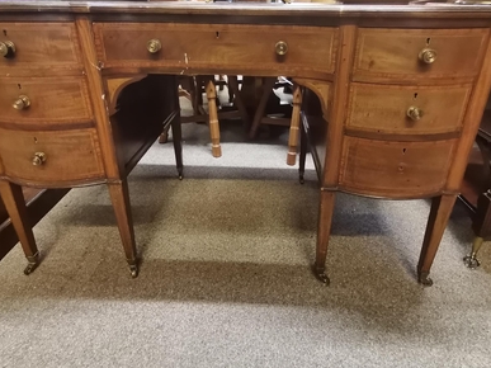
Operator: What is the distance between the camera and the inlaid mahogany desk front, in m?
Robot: 0.735 m.
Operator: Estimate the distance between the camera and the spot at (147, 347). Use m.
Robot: 0.797 m.
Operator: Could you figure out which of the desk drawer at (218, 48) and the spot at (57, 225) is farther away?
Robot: The spot at (57, 225).
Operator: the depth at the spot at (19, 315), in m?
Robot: 0.856 m.
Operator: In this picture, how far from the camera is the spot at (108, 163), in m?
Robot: 0.837 m.
